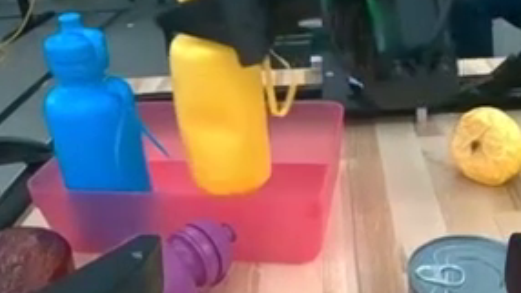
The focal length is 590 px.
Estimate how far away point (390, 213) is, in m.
0.532
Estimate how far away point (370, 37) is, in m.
0.383
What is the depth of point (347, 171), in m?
0.602
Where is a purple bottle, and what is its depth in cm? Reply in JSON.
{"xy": [197, 250], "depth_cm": 41.4}
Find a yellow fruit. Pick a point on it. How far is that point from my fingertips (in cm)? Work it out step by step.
Where the fingertips would meet: at (346, 259), depth ≈ 11.0 cm
Yellow fruit: at (489, 142), depth ≈ 54.1 cm
Ahead = object depth − fingertip depth = 54.1 − 11.0 = 43.1 cm
Right of the fingertips ≈ 17.1 cm
Down from the fingertips ≈ -3.2 cm
Total distance = √(ahead² + right² + down²) = √(43.1² + 17.1² + (-3.2)²) = 46.5 cm
